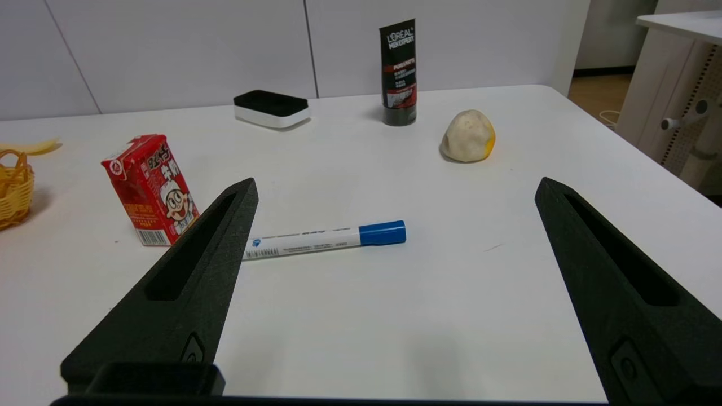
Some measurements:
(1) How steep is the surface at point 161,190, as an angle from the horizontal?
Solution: about 90 deg
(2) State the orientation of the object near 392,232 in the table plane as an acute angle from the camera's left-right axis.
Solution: about 4 deg
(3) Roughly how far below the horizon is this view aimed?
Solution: about 37 deg
